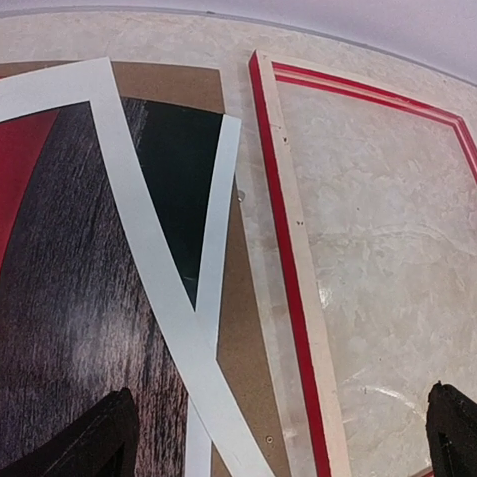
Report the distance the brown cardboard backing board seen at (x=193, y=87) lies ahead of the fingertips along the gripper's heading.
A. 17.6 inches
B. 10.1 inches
B
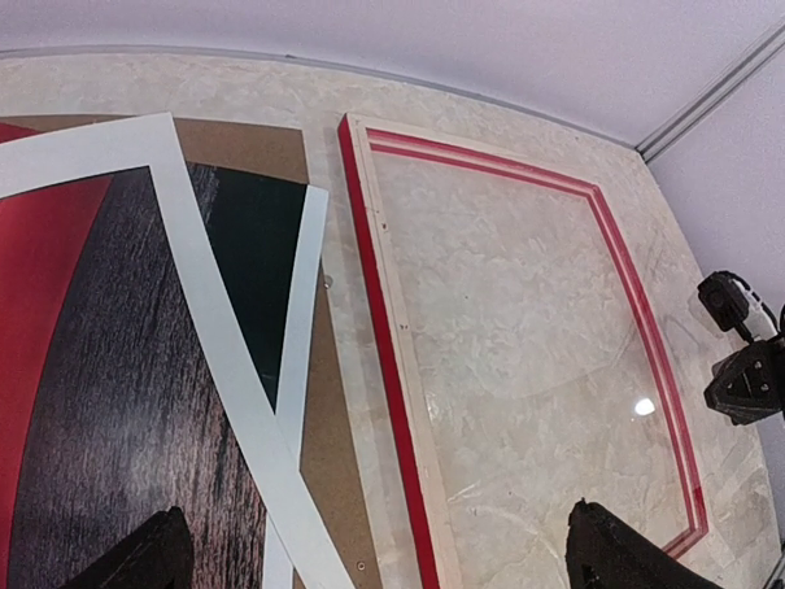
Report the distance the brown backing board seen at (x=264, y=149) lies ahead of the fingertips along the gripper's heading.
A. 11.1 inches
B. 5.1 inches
A
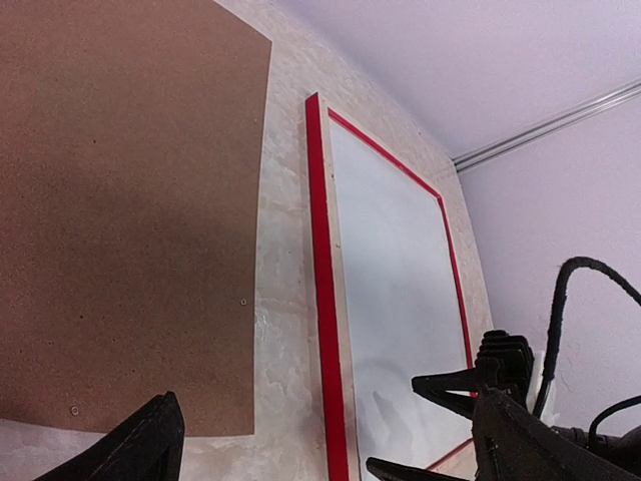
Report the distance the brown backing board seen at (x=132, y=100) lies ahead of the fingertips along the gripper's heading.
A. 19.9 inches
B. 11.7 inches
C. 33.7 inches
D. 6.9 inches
D
